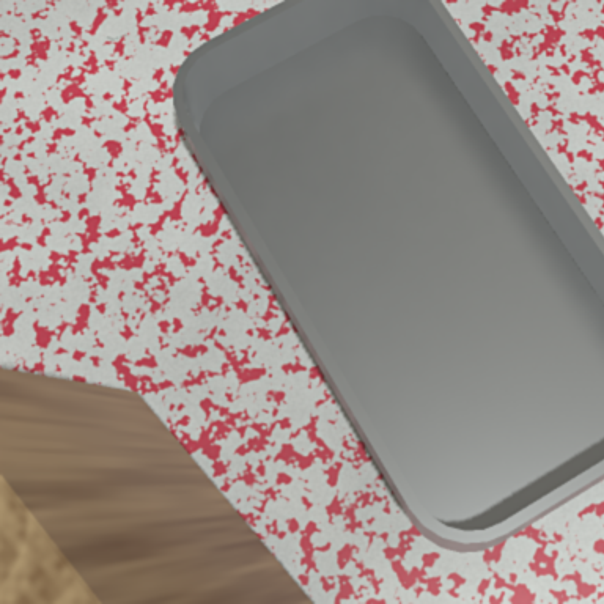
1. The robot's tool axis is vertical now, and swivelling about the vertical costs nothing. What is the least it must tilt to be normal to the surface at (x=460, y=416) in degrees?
0°
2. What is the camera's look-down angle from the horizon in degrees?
72°
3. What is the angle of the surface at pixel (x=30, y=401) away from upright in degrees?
12°
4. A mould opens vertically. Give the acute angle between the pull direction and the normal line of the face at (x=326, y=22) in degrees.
90°
